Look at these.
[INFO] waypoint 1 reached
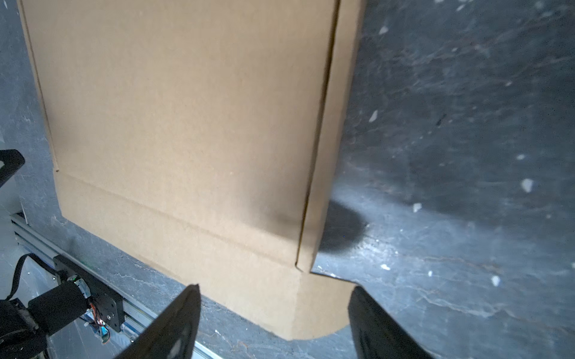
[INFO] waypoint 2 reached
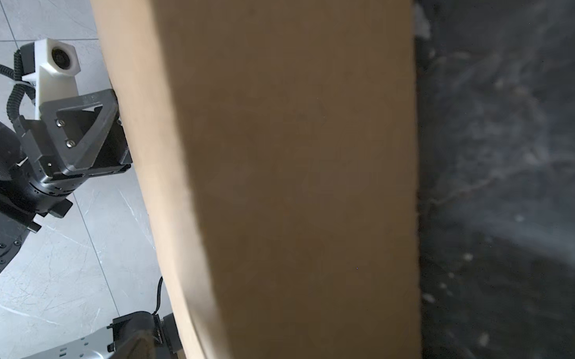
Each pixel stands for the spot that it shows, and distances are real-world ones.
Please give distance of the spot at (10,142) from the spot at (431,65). 40.7 centimetres
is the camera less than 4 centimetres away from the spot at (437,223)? no
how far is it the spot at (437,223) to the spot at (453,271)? 1.2 centimetres
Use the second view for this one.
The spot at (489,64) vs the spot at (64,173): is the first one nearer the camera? yes
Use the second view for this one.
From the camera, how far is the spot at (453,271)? 6.9 centimetres
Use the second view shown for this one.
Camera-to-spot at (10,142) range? 27.8 centimetres
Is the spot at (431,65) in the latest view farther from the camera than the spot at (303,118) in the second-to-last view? no
